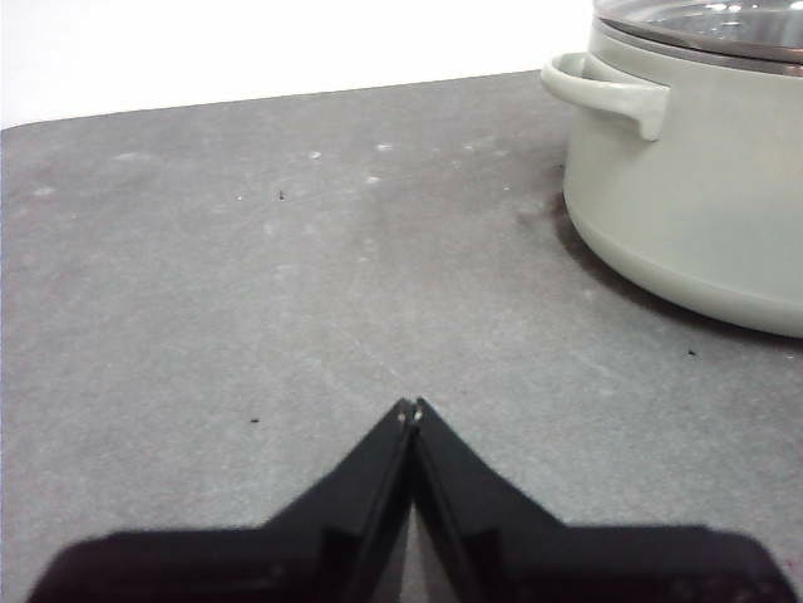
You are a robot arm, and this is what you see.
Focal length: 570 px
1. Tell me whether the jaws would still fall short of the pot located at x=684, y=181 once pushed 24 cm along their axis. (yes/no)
no
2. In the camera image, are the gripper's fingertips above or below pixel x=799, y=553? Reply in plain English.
In the camera image, the gripper's fingertips are above pixel x=799, y=553.
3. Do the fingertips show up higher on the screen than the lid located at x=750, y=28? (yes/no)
No.
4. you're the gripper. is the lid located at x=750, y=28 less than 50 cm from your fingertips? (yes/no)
yes
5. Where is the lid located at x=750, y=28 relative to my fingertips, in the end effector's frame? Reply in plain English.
It's 21.6 cm to the right, 10.8 cm up and 28.5 cm forward.
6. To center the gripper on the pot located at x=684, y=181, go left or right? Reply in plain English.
From what I can see, right.
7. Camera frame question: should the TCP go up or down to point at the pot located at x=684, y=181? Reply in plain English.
I'd say up.
